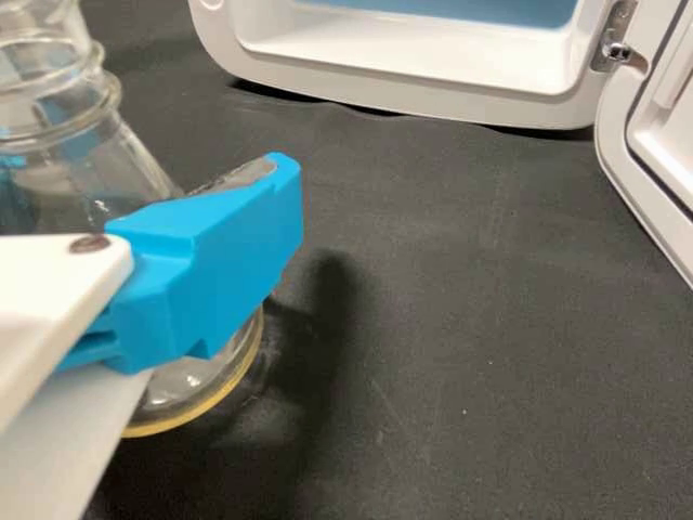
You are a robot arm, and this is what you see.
[INFO] depth at pixel 248,141: 0.294 m
[INFO] camera-to-pixel 315,178 distance: 0.267 m
[INFO] depth at pixel 590,216: 0.239 m
[INFO] camera proximity pixel 378,177 vs pixel 469,391: pixel 469,391
